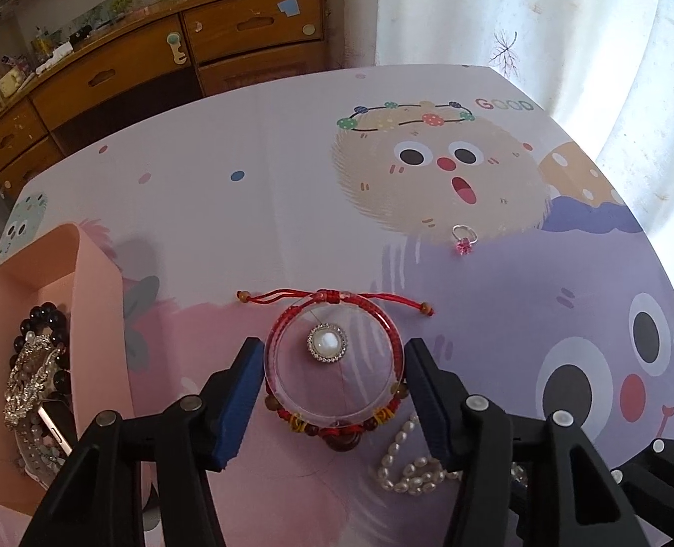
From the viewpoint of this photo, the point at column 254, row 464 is 12.0 cm away.
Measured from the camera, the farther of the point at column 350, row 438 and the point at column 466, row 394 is the point at column 350, row 438.
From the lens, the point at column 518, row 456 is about 6.4 cm away.
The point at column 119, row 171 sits 22.1 cm from the camera.
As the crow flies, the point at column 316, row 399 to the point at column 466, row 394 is 7.5 cm.
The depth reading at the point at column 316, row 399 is 13.6 cm.
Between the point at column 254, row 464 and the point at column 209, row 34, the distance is 80.8 cm.
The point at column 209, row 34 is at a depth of 51.2 cm.
